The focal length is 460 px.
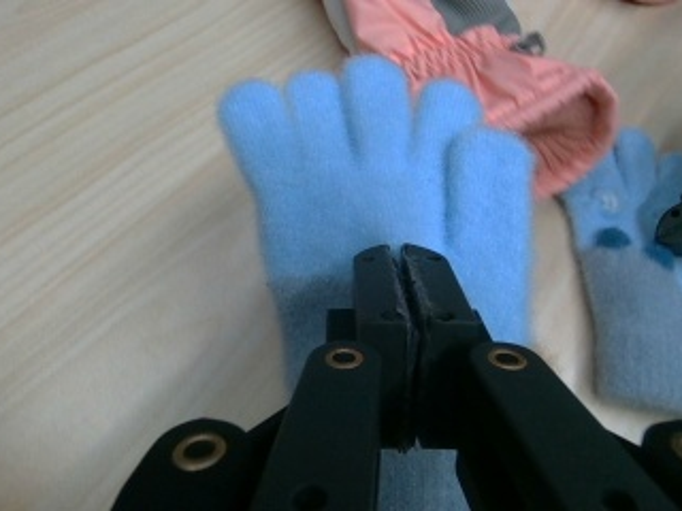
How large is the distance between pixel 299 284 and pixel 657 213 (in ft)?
0.58

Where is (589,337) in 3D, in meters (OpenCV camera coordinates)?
(0.102, 0.034, 0.185)

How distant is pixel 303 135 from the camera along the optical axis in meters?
0.13

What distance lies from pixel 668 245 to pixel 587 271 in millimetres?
34

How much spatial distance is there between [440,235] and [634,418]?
12.1cm

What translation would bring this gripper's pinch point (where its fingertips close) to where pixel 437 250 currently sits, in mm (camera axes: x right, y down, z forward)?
(12, -9, 6)

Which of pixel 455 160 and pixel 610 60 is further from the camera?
pixel 610 60

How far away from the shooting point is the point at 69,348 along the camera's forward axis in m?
0.17

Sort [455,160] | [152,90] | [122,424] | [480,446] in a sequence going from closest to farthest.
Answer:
[480,446] → [455,160] → [122,424] → [152,90]

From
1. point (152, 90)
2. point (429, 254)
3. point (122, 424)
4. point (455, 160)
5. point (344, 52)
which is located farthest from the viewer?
point (344, 52)

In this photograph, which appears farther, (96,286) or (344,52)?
(344,52)

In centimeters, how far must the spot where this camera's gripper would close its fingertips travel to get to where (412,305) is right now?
2.4

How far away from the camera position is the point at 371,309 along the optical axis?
0.271ft

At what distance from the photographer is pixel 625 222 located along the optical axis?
0.20 meters

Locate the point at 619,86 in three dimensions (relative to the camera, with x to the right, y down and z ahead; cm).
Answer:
(15.3, -9.3, 24.8)

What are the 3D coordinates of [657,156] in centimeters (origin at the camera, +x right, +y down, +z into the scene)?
(16.0, -5.0, 22.6)

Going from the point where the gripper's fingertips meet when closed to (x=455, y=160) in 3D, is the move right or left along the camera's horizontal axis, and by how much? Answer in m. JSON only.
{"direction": "right", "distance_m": 0.019}

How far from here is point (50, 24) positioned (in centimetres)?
22.9

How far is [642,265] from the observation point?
0.621ft

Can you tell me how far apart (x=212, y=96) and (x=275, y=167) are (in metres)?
0.12

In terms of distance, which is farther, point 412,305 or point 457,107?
point 457,107

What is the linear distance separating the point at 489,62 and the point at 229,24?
137mm

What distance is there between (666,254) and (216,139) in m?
0.20

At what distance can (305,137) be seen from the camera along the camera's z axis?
0.13m

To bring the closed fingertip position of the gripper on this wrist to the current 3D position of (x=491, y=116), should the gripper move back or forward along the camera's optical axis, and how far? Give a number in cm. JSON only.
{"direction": "forward", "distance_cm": 5.1}

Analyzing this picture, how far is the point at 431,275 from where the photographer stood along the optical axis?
93mm

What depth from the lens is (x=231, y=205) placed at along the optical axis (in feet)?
0.64
